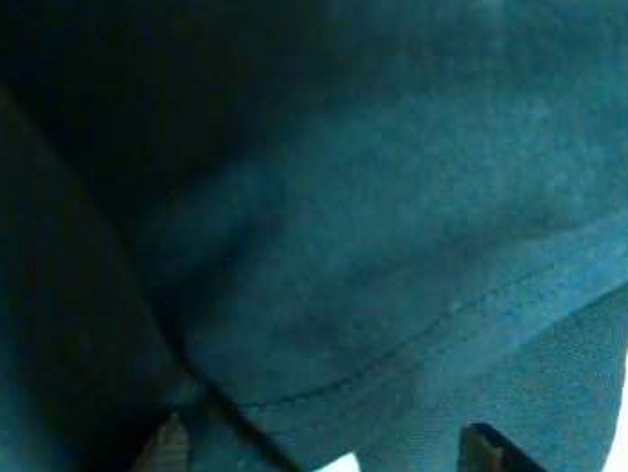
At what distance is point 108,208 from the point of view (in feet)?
0.323

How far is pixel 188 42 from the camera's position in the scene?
90mm

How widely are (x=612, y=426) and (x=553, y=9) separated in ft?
0.376

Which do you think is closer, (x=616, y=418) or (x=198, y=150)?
(x=198, y=150)

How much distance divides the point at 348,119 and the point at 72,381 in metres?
0.061

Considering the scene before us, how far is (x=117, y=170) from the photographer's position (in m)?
0.096

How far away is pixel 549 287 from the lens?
0.398ft

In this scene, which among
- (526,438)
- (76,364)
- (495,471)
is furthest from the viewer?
(526,438)

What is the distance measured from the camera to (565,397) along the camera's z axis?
144mm

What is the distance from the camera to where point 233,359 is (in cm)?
10.8

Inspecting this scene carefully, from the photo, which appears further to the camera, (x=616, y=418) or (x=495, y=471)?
(x=616, y=418)

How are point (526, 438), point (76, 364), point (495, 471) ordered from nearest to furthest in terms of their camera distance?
point (495, 471) → point (76, 364) → point (526, 438)

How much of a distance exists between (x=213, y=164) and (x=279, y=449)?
0.059m

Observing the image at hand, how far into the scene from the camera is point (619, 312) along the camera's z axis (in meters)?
0.139

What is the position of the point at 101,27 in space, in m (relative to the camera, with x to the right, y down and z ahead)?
(-0.032, -0.032, 0.089)

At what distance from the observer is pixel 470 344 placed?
0.390 feet

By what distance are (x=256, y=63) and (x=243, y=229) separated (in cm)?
2.7

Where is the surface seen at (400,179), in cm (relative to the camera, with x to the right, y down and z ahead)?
(1.5, -1.0, 9.9)

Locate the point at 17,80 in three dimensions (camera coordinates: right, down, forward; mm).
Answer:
(-46, -24, 91)

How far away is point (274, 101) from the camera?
9.4cm

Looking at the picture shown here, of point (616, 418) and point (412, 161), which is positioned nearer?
point (412, 161)

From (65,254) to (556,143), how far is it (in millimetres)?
84
